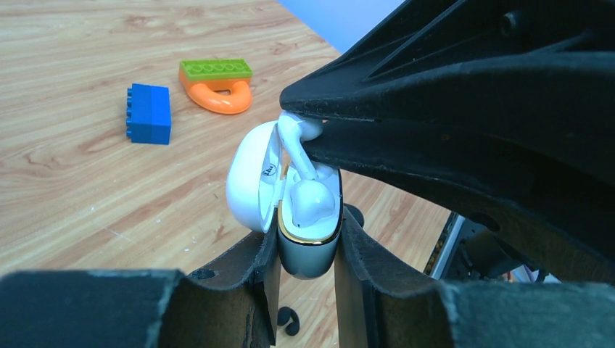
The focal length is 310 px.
> Depth of pixel (387, 145) from the viewer, in mm? Tell me briefly.
Roughly 111mm.
> Pick the nearer of pixel (415, 199) and pixel (387, 278). Answer in a sentence.
Pixel (387, 278) is closer to the camera.
> closest to cam between pixel (67, 230) and pixel (318, 225)? Answer in a sentence.
Pretty sure it's pixel (318, 225).
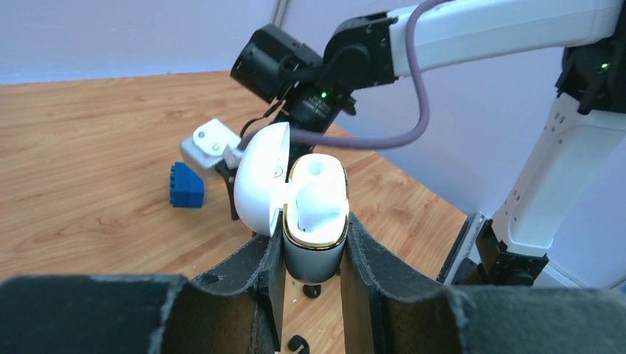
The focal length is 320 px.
> Depth of pixel (87, 94) from the viewer, in mm? Tell me briefly.
Roughly 562mm.
> Pick the nearer of pixel (38, 52) and pixel (232, 136). Answer in a sentence.
Pixel (232, 136) is closer to the camera.
> closest to cam between pixel (497, 226) and pixel (556, 254)? Answer in a sentence.
Pretty sure it's pixel (497, 226).
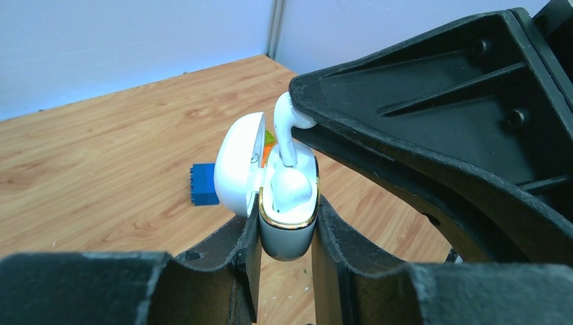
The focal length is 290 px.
> Depth of pixel (146, 97) from the viewer, in mm? Tell me briefly.
Roughly 635mm.
> Pick the nearer of pixel (38, 87) and pixel (98, 218). Answer in a sentence.
Pixel (98, 218) is closer to the camera.
> closest to cam between pixel (55, 206) and pixel (62, 257)? Answer in a sentence.
Pretty sure it's pixel (62, 257).
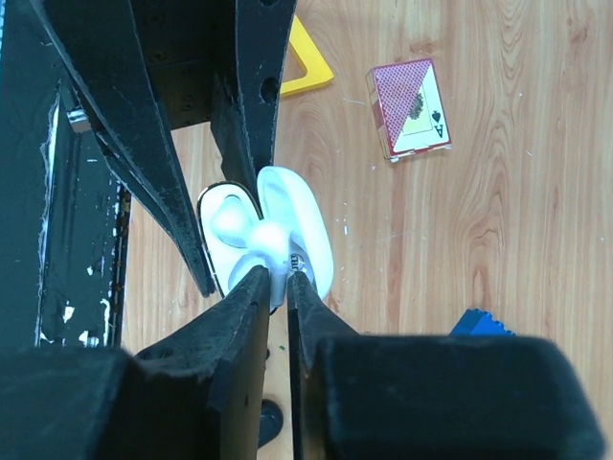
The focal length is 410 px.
> Depth of pixel (545, 149) from the viewer, in mm? Tell me briefly.
Roughly 451mm.
> Pick the nearer of pixel (220, 35) and pixel (361, 19). Answer in a sentence.
Pixel (220, 35) is closer to the camera.
> closest to cam between pixel (115, 332) and pixel (310, 216)? Answer in a sentence.
Pretty sure it's pixel (310, 216).
